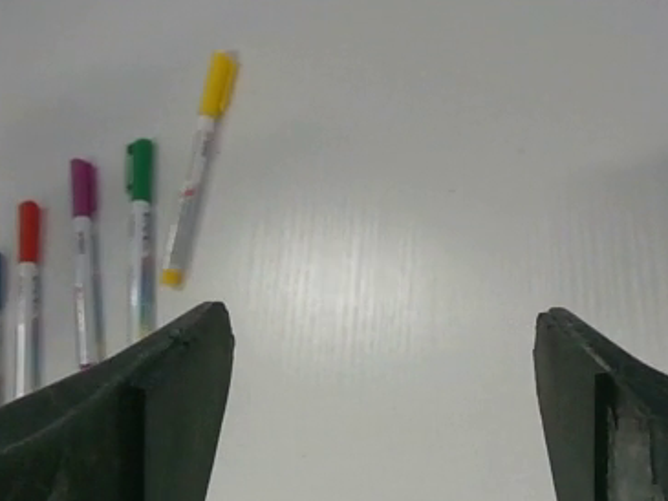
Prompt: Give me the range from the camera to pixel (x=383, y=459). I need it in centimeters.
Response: Roughly 32.5 centimeters from the viewpoint.

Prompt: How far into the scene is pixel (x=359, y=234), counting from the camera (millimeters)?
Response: The depth is 363 millimeters.

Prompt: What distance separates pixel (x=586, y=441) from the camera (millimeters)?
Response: 107 millimeters, roughly.

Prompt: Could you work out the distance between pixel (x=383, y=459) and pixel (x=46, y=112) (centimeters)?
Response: They're about 34.1 centimeters apart.

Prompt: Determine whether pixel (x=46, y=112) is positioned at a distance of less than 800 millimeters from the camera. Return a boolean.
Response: True

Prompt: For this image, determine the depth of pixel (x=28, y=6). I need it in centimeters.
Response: Somewhere near 55.5 centimeters.

